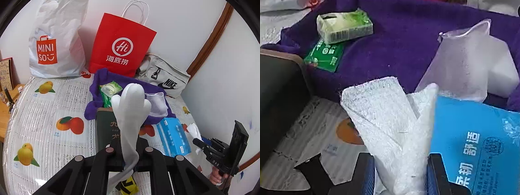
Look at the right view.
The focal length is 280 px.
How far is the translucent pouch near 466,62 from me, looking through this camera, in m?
0.316 m
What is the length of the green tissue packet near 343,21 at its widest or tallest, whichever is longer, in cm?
7.9 cm
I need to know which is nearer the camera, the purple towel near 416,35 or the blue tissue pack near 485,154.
The blue tissue pack
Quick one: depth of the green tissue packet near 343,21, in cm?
39.2 cm
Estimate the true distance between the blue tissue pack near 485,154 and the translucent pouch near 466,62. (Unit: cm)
14.1 cm
